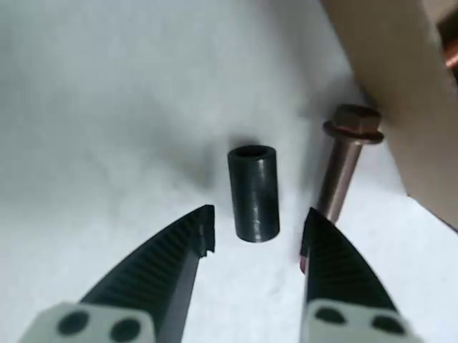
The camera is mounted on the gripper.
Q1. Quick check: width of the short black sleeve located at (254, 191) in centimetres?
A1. around 1.7 centimetres

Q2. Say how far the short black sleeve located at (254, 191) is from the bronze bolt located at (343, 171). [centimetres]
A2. around 3.6 centimetres

